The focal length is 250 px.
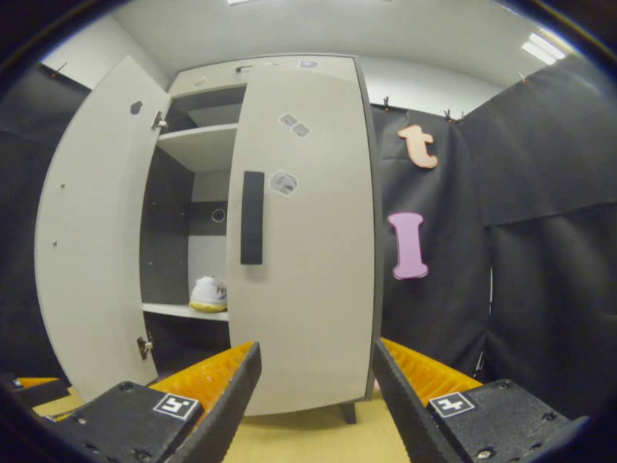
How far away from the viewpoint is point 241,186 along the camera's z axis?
0.39 m

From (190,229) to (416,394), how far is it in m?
0.75

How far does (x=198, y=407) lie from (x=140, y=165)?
0.53 metres

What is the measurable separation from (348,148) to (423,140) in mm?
780

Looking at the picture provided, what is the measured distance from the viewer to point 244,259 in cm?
34.8

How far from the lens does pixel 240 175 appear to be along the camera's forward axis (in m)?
0.39

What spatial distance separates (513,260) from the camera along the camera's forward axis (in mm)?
718

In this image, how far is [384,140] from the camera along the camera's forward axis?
97.4 cm

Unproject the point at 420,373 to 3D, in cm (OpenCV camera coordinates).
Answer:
(5.7, 8.0, 9.1)

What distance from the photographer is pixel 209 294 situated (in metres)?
0.40

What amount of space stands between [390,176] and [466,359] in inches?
41.25

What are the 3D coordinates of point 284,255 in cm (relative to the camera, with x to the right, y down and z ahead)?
(-3.9, 4.4, 38.8)

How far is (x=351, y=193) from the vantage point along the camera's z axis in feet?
1.34

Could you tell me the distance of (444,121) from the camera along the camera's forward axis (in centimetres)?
99.9

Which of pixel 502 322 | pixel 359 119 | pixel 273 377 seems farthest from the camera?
pixel 502 322

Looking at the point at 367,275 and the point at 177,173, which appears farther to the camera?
the point at 177,173

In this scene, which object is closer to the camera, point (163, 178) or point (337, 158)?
point (337, 158)

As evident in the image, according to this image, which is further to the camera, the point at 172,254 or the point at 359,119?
the point at 172,254

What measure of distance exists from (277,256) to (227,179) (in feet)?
1.47

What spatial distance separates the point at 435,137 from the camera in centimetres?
97.2

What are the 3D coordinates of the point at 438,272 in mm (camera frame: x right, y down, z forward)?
(534, 179, 871)

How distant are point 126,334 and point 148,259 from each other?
0.20 metres

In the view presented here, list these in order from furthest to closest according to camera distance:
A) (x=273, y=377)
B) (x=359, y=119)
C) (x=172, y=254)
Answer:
1. (x=172, y=254)
2. (x=359, y=119)
3. (x=273, y=377)
